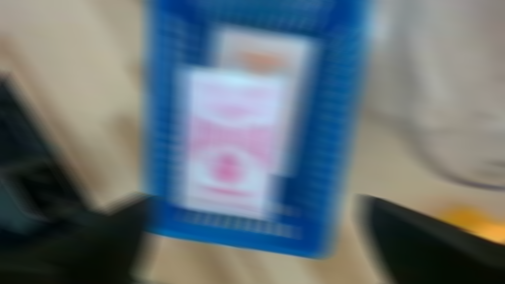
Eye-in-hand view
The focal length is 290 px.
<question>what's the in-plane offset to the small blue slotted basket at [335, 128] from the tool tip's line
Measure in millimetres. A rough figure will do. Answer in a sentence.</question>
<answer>For a straight-on approach to the small blue slotted basket at [335, 128], shift the end effector 47 millimetres to the right and 14 millimetres up.</answer>
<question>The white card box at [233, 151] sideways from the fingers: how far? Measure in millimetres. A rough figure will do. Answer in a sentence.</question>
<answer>The TCP must translate sideways to align with the white card box at [233, 151], by 11 millimetres to the left.</answer>
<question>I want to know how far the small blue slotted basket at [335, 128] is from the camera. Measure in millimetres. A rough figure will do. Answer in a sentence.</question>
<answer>The scene depth at the small blue slotted basket at [335, 128] is 163 millimetres.</answer>
